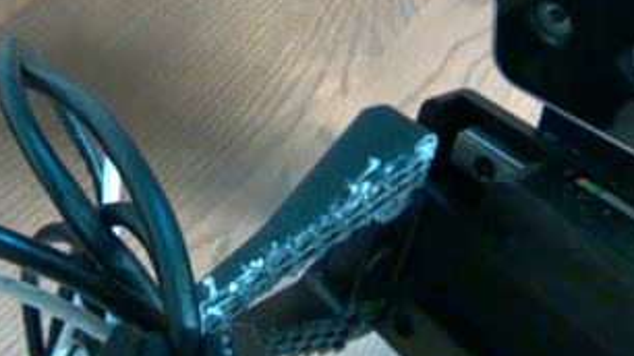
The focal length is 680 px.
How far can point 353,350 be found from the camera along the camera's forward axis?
1.505 feet

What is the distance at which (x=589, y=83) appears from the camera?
13.3 cm

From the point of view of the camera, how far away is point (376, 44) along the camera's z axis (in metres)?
0.595

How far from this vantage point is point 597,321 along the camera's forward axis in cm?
14.9

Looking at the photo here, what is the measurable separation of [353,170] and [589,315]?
0.055 metres

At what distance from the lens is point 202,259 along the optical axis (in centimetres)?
39.8

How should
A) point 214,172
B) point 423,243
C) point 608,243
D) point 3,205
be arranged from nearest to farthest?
point 608,243 < point 423,243 < point 3,205 < point 214,172

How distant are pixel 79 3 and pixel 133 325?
1.159 ft

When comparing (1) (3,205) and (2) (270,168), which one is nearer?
(1) (3,205)

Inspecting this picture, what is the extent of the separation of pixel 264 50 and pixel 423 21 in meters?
0.223

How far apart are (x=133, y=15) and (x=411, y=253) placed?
0.308m

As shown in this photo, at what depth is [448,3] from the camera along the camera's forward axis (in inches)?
27.72

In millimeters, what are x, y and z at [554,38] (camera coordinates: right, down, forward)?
(42, -26, 132)

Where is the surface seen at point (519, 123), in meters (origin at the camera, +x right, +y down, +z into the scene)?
(0.047, -0.014, 0.173)

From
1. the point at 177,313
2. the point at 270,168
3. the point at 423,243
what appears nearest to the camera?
the point at 177,313

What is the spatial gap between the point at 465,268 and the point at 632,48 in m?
0.068

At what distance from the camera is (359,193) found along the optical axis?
149 millimetres

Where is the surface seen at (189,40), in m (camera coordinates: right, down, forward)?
(-0.087, -0.094, 0.449)

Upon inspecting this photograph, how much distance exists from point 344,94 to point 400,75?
0.268 feet

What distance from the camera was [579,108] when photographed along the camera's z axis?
0.140m

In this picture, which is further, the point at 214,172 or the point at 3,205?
the point at 214,172

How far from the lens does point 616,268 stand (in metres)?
0.142

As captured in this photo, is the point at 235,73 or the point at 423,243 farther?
the point at 235,73
